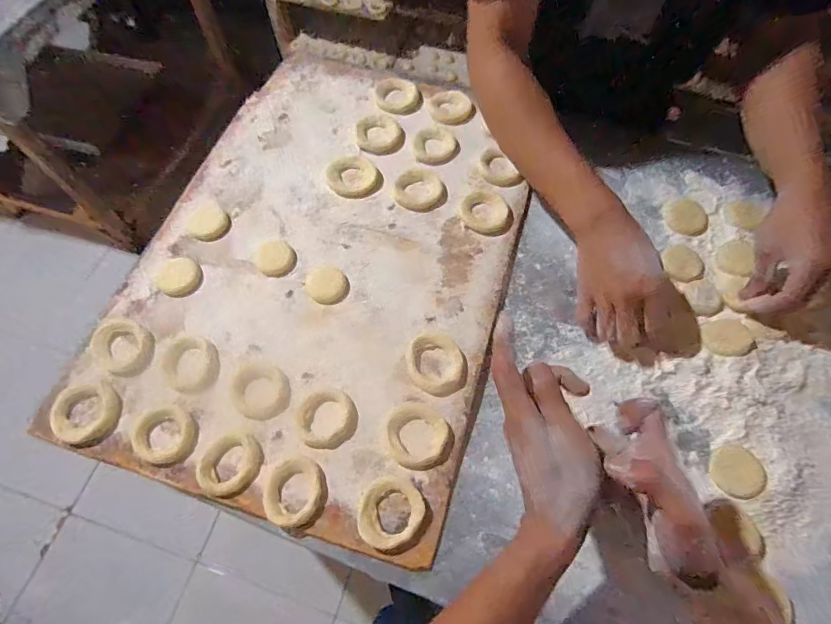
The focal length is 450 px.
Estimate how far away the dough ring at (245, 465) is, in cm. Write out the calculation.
Endpoints: (196, 465), (262, 465)
Actual span ≈ 6.4 cm
Span in pixels = 262 - 196 = 66 px
Depth = focal length · actual span / span in pixels = 450 · 6.4 / 66 = 43.6 cm
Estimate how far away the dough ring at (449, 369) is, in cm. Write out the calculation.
Endpoints: (436, 333), (436, 396)
Actual span ≈ 6.7 cm
Span in pixels = 396 - 333 = 63 px
Depth = focal length · actual span / span in pixels = 450 · 6.7 / 63 = 47.9 cm
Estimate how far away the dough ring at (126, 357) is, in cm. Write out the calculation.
Endpoints: (89, 346), (154, 346)
Actual span ≈ 7.0 cm
Span in pixels = 154 - 89 = 65 px
Depth = focal length · actual span / span in pixels = 450 · 7.0 / 65 = 48.5 cm
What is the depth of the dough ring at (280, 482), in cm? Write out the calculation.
Endpoints: (294, 458), (294, 529)
Actual span ≈ 6.8 cm
Span in pixels = 529 - 458 = 71 px
Depth = focal length · actual span / span in pixels = 450 · 6.8 / 71 = 43.1 cm
